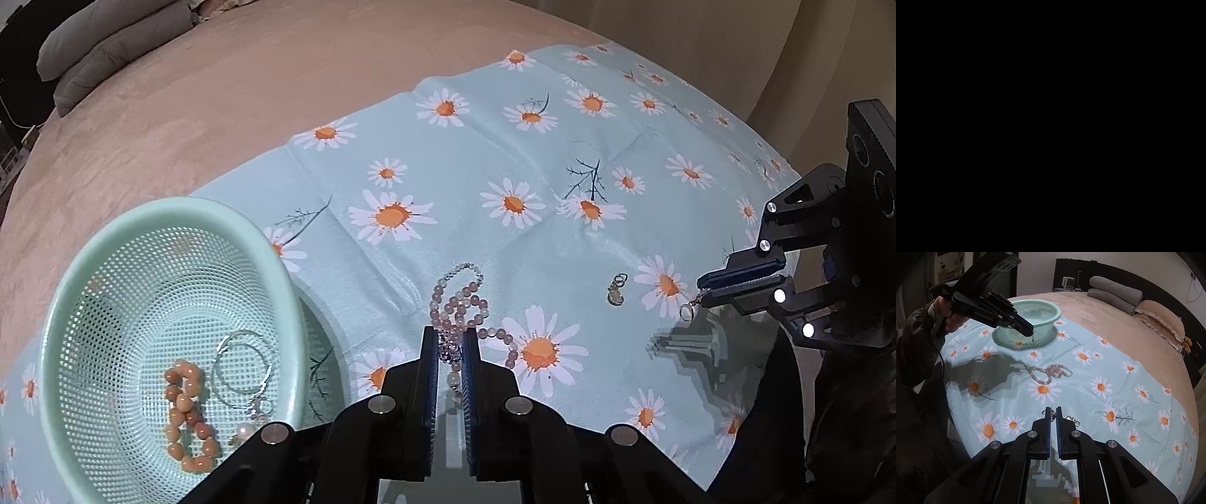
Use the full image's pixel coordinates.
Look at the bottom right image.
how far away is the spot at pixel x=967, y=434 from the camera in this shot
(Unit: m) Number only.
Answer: 0.169
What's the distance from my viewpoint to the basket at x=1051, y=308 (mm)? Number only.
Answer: 347
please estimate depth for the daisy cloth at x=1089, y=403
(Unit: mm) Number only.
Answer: 227
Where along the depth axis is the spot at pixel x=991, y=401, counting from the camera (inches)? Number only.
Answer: 8.1
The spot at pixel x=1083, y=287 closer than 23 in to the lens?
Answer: no
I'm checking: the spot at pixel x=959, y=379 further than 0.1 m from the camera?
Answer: yes
